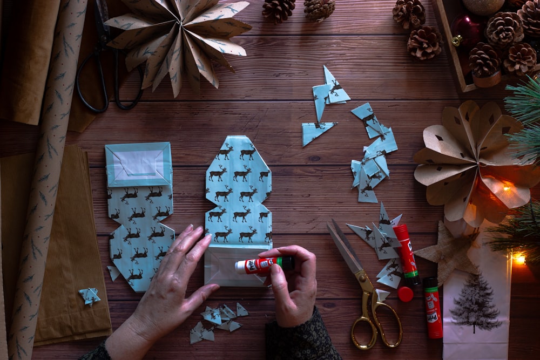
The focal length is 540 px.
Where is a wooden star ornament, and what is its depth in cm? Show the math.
Position in the image: (450, 253)
Opposite edges: (414, 251), (477, 267)
Size in the image = √((477 - 414)² + (267 - 251)²) = 65 px
Actual size ≈ 9.5 cm
Distance = focal length × actual size / size in the image = 540 × 9.5 / 65 = 78.9 cm
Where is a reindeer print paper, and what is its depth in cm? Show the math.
Position in the image: (237, 212)
Opposite edges: (231, 285), (241, 135)
Size in the image = √((241 - 231)² + (285 - 135)²) = 150 px
Actual size ≈ 22.1 cm
Distance = focal length × actual size / size in the image = 540 × 22.1 / 150 = 79.6 cm
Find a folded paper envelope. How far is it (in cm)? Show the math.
Position in the image: (140, 208)
Opposite edges: (139, 291), (140, 143)
Size in the image = √((140 - 139)² + (291 - 143)²) = 148 px
Actual size ≈ 21.7 cm
Distance = focal length × actual size / size in the image = 540 × 21.7 / 148 = 79.2 cm
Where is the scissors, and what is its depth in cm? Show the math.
Position in the image: (365, 292)
Opposite edges: (332, 219), (389, 346)
Size in the image = √((389 - 332)² + (346 - 219)²) = 139 px
Actual size ≈ 20.1 cm
Distance = focal length × actual size / size in the image = 540 × 20.1 / 139 = 78.1 cm
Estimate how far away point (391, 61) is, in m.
0.794
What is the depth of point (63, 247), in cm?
78.3
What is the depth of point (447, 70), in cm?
79.4
